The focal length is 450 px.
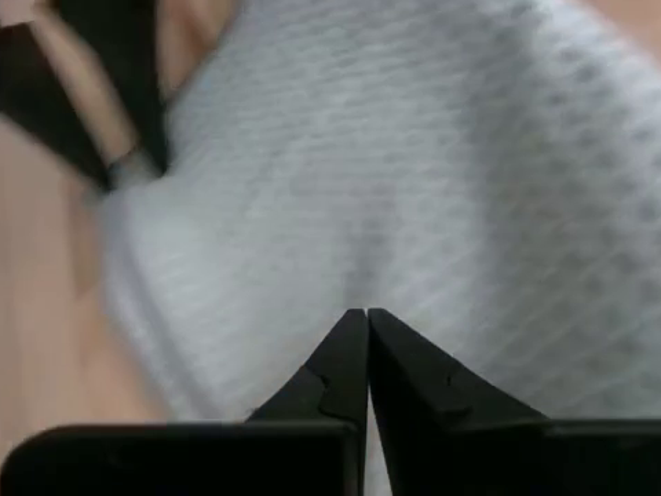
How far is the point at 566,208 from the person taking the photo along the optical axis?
0.113 metres

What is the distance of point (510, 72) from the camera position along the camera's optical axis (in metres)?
0.127

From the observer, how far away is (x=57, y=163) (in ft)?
0.831

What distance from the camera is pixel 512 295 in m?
0.115

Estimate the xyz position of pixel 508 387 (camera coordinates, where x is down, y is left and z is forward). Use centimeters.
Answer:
(3.5, -4.4, 11.2)

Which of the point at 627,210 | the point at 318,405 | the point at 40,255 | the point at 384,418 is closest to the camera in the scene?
the point at 318,405

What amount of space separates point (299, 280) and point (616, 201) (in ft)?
0.300

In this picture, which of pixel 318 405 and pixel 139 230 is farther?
pixel 139 230

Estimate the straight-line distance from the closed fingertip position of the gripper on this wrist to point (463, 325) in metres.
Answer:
0.029

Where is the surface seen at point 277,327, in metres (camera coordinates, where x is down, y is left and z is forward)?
(0.026, 0.018, 0.149)

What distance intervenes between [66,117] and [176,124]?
0.042 meters

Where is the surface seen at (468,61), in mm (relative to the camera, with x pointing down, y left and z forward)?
(-56, -41, 134)

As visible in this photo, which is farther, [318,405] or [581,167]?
[581,167]

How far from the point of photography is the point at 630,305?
0.102 metres

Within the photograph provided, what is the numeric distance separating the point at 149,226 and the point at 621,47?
17.0cm

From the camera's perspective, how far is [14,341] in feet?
0.789

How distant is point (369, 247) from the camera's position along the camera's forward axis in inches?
5.41

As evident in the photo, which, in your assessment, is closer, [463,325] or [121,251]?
[463,325]

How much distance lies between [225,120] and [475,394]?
14.8 cm

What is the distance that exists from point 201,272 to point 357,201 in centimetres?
6.7

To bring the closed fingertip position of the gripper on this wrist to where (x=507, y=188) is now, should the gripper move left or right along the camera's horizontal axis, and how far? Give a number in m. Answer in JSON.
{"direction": "right", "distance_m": 0.039}

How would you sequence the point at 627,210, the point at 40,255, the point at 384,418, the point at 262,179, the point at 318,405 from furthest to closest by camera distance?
1. the point at 40,255
2. the point at 262,179
3. the point at 627,210
4. the point at 384,418
5. the point at 318,405

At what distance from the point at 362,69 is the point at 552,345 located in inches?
4.09

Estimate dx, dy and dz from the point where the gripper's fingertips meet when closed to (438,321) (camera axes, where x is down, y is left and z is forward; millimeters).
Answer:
(1, -21, 14)

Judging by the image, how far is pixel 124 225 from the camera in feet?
0.624

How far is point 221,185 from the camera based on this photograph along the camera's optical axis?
6.76 inches

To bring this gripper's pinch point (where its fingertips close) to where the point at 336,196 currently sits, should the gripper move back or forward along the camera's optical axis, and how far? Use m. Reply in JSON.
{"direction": "forward", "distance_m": 0.037}
